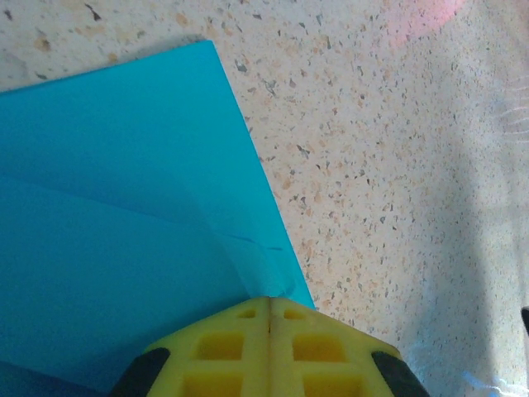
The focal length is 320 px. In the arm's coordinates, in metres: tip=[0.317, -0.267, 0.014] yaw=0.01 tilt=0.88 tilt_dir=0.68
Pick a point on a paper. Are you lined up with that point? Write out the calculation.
Paper: at (125, 240)
Where the gripper would land, going straight down: (258, 312)
Offset right in the image: about -0.039 m
Offset up in the image: about 0.024 m
Image right, in the arm's axes = (cos(yaw), sin(yaw)) = (cos(0.01), sin(0.01)) = (1.000, 0.010)
Image up, in the arm's axes = (-sin(yaw), cos(yaw)) = (-0.010, 1.000)
Move = offset right * image right + offset up * image up = -0.039 * (1.000, 0.010) + 0.024 * (-0.010, 1.000) = (-0.039, 0.024) m
Target = tip + move = (0.317, -0.267) + (-0.039, 0.024) = (0.278, -0.243) m
Distance to move = sqrt((-0.039)^2 + 0.024^2) = 0.046 m
Lined up (within 0.02 m)? 0.046 >= 0.02, so no
